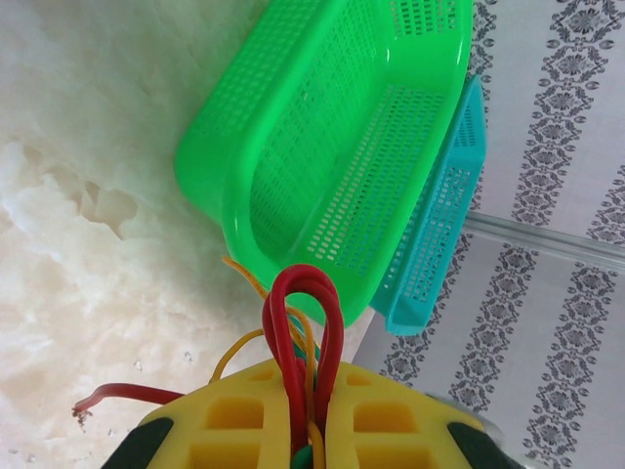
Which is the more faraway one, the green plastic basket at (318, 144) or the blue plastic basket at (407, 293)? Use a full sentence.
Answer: From the camera's viewpoint, the farther of the green plastic basket at (318, 144) and the blue plastic basket at (407, 293) is the blue plastic basket.
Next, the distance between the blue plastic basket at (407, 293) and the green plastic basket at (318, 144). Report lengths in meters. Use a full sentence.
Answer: From the blue plastic basket at (407, 293) to the green plastic basket at (318, 144) it is 0.383 m.
